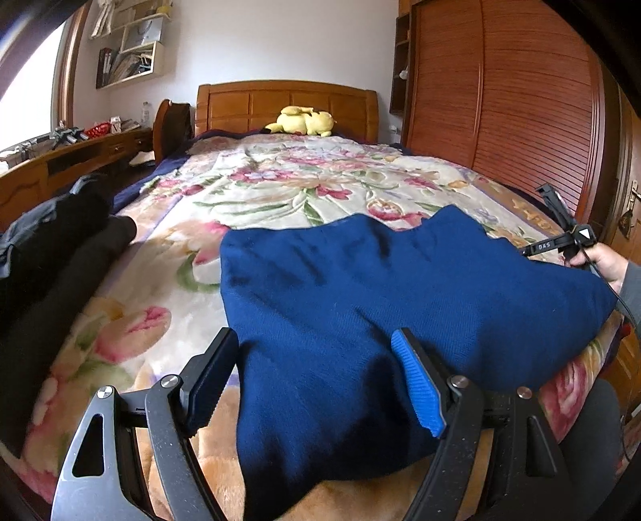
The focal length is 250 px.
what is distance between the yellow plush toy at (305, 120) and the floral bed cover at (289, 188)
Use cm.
Approx. 117.0 centimetres.
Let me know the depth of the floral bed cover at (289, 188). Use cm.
Approx. 57.1 centimetres.
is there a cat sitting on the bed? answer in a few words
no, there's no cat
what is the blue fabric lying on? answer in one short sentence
it's lying on the floral bedspread.
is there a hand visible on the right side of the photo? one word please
yes
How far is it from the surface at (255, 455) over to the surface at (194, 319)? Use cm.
Approx. 15.7 centimetres.
